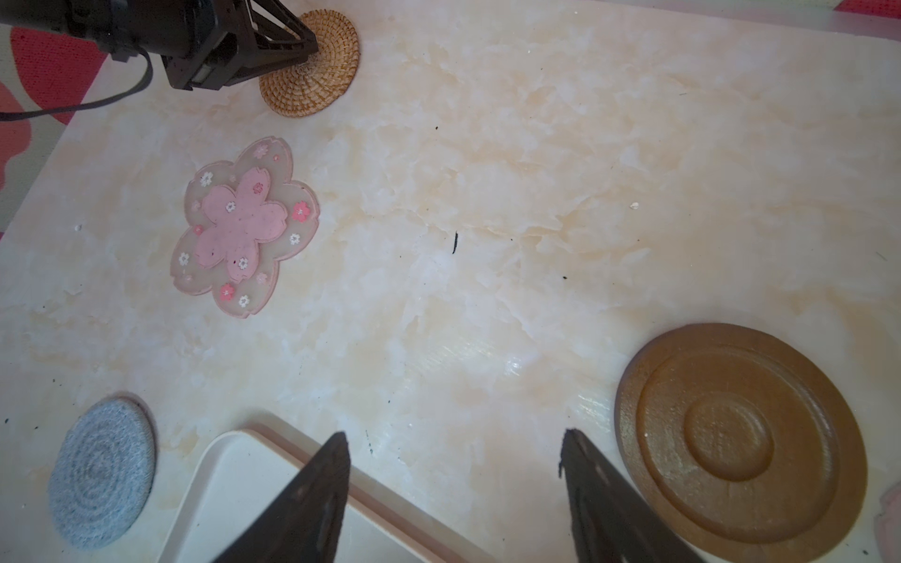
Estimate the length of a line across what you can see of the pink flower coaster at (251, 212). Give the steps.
Real size ≈ 14.7 cm
Edges: (190, 294), (290, 154)
Size in pixels = √((290 − 190)² + (294 − 154)²) = 172 px
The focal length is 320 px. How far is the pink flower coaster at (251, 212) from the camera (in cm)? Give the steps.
Distance = focal length × real size ÷ size in pixels = 320 × 14.7 ÷ 172 = 27.3 cm
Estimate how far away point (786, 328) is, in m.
0.18
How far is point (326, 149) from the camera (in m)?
0.28
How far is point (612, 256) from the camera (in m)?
0.21
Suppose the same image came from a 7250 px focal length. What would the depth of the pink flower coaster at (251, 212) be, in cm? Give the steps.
Distance = focal length × real size ÷ size in pixels = 7250 × 14.7 ÷ 172 = 619.6 cm
